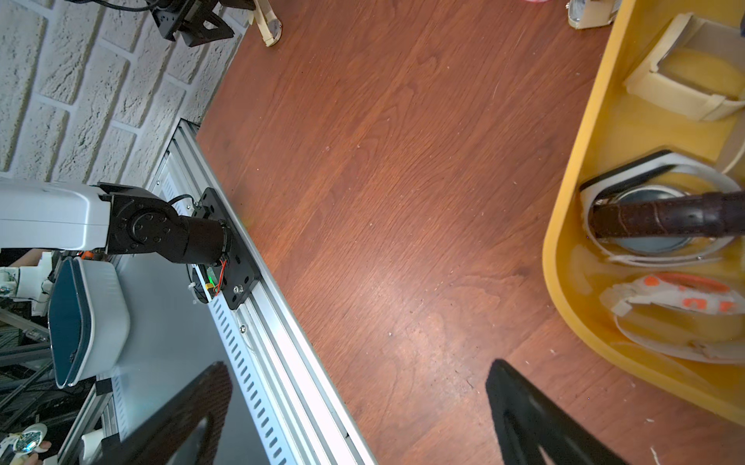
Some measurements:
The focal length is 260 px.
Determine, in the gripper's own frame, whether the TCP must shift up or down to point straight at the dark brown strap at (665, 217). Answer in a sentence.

In gripper coordinates, the vertical direction toward the dark brown strap at (665, 217) is up.

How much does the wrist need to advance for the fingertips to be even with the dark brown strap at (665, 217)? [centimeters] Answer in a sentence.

Counting only the direction the gripper points, the dark brown strap at (665, 217) is ahead of the jaw tips by 5.0 centimeters.

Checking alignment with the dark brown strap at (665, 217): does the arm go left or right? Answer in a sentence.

To reach the dark brown strap at (665, 217), the hand has to go right.

